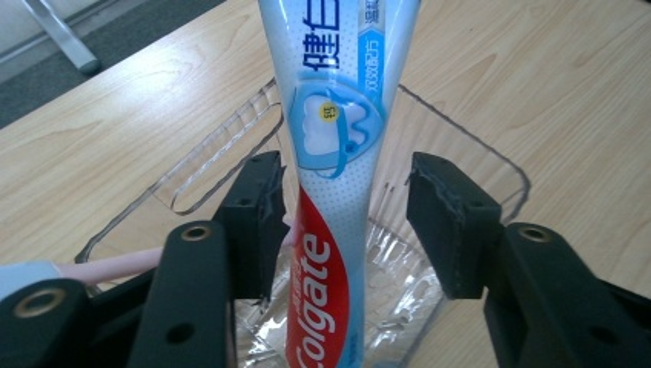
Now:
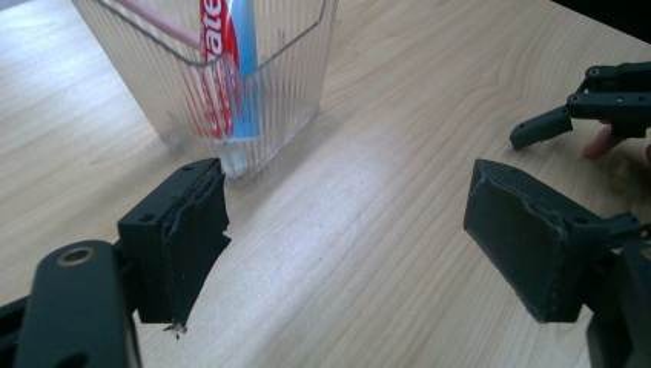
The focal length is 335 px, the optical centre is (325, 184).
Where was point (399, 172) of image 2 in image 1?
out of view
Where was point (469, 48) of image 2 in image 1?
[628, 143]
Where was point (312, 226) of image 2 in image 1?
out of view
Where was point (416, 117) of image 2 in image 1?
hidden
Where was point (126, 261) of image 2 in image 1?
on the gripper
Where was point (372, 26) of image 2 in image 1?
[487, 110]
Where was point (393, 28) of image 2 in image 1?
[517, 112]
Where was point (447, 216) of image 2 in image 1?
out of view
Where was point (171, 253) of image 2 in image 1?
on the gripper
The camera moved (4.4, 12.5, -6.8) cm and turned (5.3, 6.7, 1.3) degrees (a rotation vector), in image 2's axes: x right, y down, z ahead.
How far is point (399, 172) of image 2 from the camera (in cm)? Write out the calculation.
Same point in image 1: out of view, so can't triangulate
Depth by eye ≈ 24.2 cm
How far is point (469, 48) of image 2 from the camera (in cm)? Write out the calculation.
Same point in image 1: (628, 143)
Lens distortion: small
With the camera's turn undone = (628, 143) rotated by (-5.3, -6.7, -1.3) degrees = (561, 171)
Shift in y = 171 - 48 = 123 px
Pixels from centre = 171 - 184 = -13 px
Depth = (focal length · move down - pixels from centre · move ahead) / shift = (335 · 12.5 - (-13) · (-6.8)) / 123 = (4187.5 - 88.4) / 123 = 4099.1 / 123 = 33.3 cm
